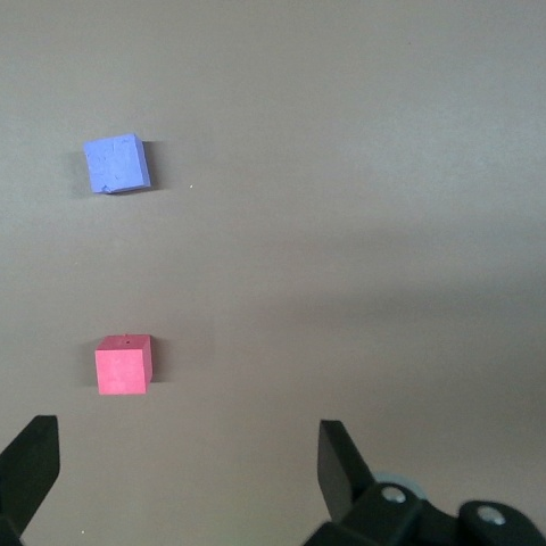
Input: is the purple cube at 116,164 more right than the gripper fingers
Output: no
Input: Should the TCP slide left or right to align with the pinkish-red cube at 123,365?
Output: left
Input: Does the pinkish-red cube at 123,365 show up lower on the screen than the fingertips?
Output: no
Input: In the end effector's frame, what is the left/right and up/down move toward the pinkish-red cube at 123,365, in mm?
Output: left: 107 millimeters, then down: 80 millimeters
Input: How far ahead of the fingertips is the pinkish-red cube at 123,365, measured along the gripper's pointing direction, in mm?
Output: about 378 millimeters
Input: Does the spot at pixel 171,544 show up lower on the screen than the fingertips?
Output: yes
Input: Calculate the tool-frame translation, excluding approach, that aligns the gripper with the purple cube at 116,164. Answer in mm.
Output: left: 106 millimeters, then up: 162 millimeters
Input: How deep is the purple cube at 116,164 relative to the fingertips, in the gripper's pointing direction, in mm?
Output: about 358 millimeters
